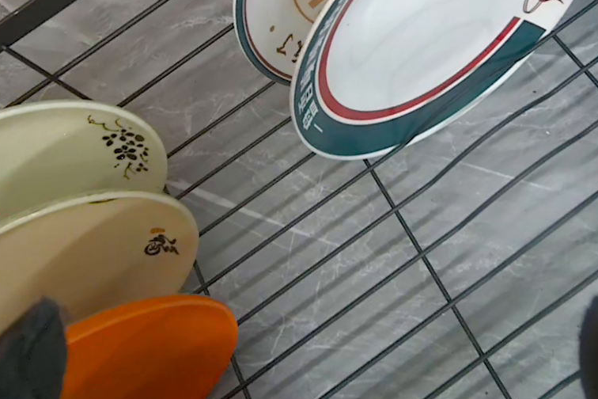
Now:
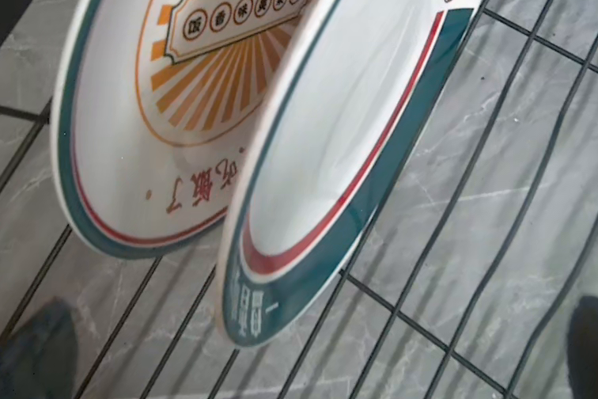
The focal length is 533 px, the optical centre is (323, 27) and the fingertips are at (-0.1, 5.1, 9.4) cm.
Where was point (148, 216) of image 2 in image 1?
[267, 43]
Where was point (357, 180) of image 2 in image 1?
[407, 107]
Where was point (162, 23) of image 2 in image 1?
out of view
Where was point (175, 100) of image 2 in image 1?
out of view
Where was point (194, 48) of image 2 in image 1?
out of view
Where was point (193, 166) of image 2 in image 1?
[303, 32]
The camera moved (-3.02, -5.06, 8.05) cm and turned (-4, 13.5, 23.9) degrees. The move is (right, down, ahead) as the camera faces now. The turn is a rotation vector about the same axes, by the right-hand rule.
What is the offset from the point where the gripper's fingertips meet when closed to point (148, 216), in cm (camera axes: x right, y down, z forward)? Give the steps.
In image 1: (267, 43)
Lens distortion: small
Without the rotation = (267, 43) rotated by (4, -13.5, -23.9) degrees = (142, 56)
Disparity in y = 56 - 216 = -160 px
Pixels from centre = 56 - 27 = 29 px
Depth = (focal length × move down - pixels from centre × move ahead) / disparity = (533 × (-5.06) - 29 × 8.05) / (-160) = (-2696.98 - 233.45) / (-160) = -2930.43 / (-160) = 18.3 cm
Right of the camera ≈ -6.0 cm
Down from the camera ≈ 6.1 cm
From the fingertips = (right, down, depth) - fingertips = (-6.0, 6.1, 18.3) - (-0.1, 5.1, 9.4) = (-5.9, 1.0, 8.9) cm
Between the fingers? no
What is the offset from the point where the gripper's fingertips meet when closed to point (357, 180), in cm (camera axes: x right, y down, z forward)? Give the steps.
In image 1: (407, 107)
Lens distortion: small
Without the rotation = (407, 107) rotated by (4, -13.5, -23.9) degrees = (301, 55)
Disparity in y = 55 - 180 = -125 px
Pixels from centre = 55 - 27 = 28 px
Depth = (focal length × move down - pixels from centre × move ahead) / disparity = (533 × (-5.06) - 28 × 8.05) / (-125) = (-2696.98 - 225.4) / (-125) = -2922.38 / (-125) = 23.4 cm
Right of the camera ≈ 1.5 cm
Down from the camera ≈ 6.3 cm
From the fingertips = (right, down, depth) - fingertips = (1.5, 6.3, 23.4) - (-0.1, 5.1, 9.4) = (1.6, 1.2, 14.0) cm
Between the fingers? no
